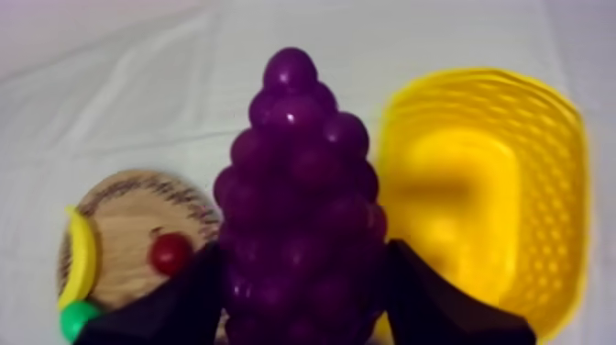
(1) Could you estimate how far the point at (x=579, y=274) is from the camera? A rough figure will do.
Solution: ~0.21 m
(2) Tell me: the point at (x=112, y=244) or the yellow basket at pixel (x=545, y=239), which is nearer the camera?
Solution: the yellow basket at pixel (x=545, y=239)
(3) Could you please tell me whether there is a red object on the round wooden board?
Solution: Yes, there is a red object on the round wooden board.
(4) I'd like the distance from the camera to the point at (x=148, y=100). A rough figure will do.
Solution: ~0.44 m
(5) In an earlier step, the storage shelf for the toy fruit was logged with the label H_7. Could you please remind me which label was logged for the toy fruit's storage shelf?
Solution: The storage shelf was logged with the label H_7.
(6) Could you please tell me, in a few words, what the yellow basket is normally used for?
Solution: Holding or carrying things.
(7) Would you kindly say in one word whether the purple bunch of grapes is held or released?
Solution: Held
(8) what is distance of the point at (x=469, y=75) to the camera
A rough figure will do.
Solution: ~0.26 m
